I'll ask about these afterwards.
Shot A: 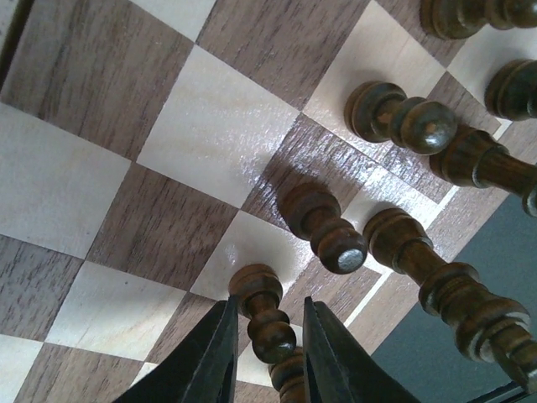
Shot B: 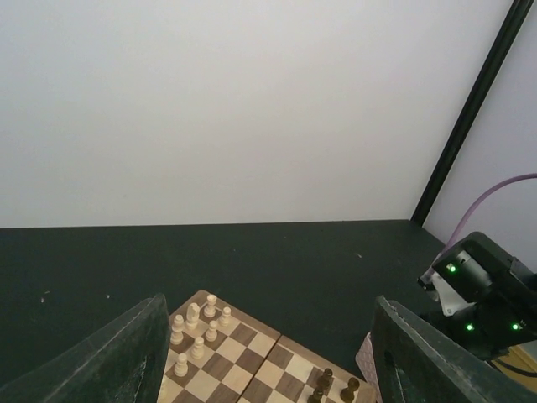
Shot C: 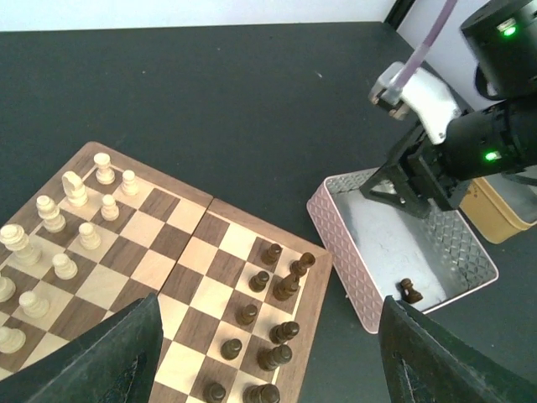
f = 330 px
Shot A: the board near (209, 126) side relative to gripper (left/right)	left
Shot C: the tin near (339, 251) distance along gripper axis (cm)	22.9
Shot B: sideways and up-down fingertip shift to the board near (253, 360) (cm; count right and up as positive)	[-2.5, -29.5]
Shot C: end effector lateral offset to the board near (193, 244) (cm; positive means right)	-7.6
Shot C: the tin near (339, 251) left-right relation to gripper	right
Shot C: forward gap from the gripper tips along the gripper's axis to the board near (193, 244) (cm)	19.4
